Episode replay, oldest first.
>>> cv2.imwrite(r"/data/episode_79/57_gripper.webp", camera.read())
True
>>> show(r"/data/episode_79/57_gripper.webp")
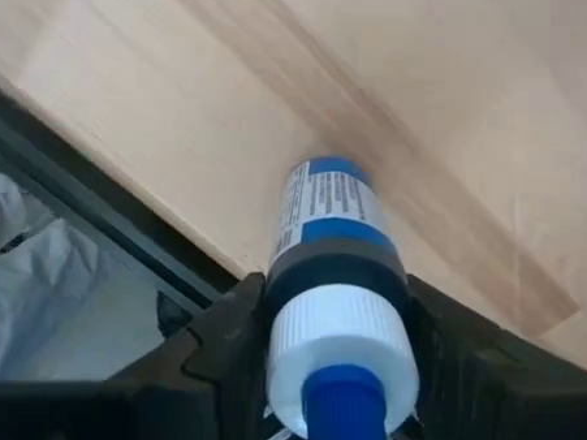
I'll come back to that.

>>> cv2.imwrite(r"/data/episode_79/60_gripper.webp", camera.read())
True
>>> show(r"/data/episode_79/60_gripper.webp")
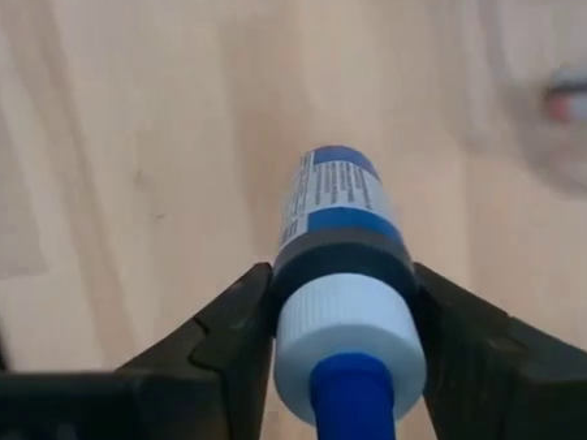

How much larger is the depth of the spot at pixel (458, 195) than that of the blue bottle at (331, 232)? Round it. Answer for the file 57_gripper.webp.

7 centimeters

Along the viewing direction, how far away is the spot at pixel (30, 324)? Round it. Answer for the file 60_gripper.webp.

30 centimeters

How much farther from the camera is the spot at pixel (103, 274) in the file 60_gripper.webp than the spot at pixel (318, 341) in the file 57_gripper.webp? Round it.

22 centimeters

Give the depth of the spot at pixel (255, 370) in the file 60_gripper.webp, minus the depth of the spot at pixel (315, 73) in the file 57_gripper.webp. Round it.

-7 centimeters

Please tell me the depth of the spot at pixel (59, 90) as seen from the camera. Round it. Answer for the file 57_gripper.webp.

16 centimeters

